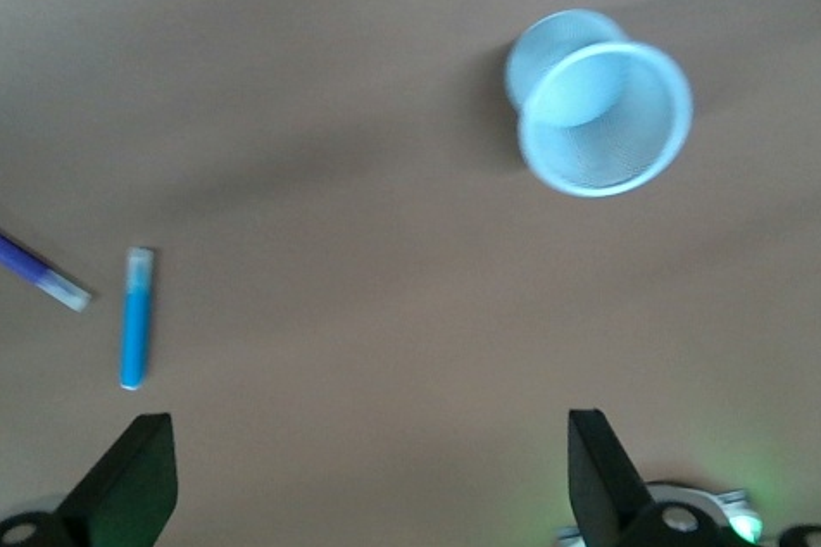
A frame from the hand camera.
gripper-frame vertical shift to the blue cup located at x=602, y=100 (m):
up by 0.08
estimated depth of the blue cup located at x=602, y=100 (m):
0.45
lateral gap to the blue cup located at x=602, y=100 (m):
right by 0.14
